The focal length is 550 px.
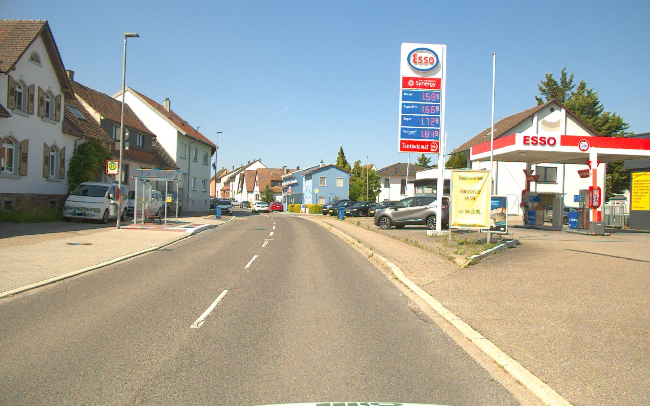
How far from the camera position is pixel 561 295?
8769mm

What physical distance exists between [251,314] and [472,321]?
290 centimetres

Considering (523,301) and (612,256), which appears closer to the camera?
(523,301)

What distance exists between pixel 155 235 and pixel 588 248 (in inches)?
623

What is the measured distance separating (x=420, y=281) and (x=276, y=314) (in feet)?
12.1

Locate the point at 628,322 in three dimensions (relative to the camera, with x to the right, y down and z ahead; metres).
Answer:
(3.76, 1.48, 6.90)

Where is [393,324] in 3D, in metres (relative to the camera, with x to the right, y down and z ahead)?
(0.78, 1.48, 6.77)

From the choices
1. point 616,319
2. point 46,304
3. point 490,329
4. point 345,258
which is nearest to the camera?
point 490,329

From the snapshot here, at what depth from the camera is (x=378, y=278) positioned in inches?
431

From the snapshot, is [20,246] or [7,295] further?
[20,246]

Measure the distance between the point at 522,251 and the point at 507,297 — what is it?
796 centimetres

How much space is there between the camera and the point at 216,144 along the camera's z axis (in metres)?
59.1

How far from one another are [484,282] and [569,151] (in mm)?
21516

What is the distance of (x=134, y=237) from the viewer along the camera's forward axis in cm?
2028

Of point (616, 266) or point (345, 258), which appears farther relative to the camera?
point (345, 258)

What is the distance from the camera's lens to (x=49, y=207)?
28.9 meters

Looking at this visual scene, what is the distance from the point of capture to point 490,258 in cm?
1403

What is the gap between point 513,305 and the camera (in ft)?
26.1

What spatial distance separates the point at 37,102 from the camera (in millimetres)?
27732

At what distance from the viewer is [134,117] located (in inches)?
1933

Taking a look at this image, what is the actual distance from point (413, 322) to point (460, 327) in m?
0.58

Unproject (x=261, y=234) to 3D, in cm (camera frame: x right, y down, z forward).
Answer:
(-312, 150, 2475)

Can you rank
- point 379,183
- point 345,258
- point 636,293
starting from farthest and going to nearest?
1. point 379,183
2. point 345,258
3. point 636,293
